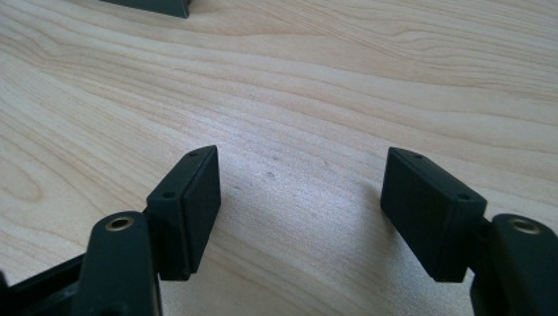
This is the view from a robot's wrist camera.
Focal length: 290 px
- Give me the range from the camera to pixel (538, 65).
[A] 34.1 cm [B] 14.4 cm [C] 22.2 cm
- B
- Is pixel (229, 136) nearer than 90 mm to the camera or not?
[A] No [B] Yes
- A
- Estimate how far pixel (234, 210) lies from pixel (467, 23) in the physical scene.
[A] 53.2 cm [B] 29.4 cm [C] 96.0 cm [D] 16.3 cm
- D
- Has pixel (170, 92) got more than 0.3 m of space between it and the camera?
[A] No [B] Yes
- A
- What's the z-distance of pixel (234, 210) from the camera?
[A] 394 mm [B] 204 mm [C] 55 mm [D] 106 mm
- D
